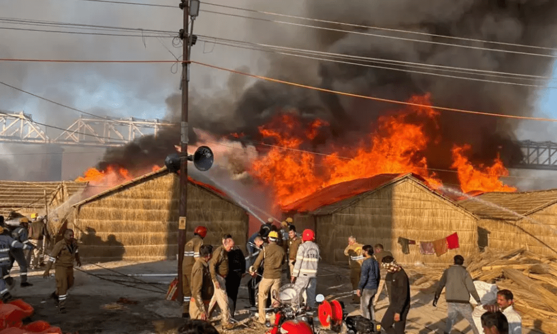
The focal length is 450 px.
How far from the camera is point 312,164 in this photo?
133ft

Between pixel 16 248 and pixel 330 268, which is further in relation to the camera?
pixel 330 268

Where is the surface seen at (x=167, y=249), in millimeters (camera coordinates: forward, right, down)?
(21672, -5341, 3963)

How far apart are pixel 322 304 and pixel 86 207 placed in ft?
52.9

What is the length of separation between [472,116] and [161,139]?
105 ft

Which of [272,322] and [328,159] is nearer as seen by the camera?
[272,322]

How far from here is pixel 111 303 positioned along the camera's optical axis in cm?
1202

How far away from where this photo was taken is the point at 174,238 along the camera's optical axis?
2191 cm

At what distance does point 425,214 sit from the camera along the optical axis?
24.3m

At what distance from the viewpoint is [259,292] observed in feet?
33.7

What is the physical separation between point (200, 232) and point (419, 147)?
118ft

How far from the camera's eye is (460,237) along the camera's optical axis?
24.4 m

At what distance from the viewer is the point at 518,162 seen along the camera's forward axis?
55.9m

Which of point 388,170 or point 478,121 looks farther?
point 478,121

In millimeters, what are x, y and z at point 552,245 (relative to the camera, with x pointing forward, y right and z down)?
(22484, 13738, 3921)

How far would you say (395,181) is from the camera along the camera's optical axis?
24078 mm

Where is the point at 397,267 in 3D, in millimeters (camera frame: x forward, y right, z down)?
(8570, 2268, 1920)

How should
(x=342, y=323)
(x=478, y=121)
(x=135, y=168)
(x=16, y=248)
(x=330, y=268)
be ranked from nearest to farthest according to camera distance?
(x=342, y=323)
(x=16, y=248)
(x=330, y=268)
(x=135, y=168)
(x=478, y=121)

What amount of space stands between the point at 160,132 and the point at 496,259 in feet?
113

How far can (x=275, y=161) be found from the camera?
1577 inches

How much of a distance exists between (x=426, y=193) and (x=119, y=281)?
16415mm

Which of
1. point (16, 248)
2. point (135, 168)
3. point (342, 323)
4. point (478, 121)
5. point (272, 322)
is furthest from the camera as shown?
point (478, 121)

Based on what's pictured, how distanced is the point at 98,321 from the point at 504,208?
917 inches
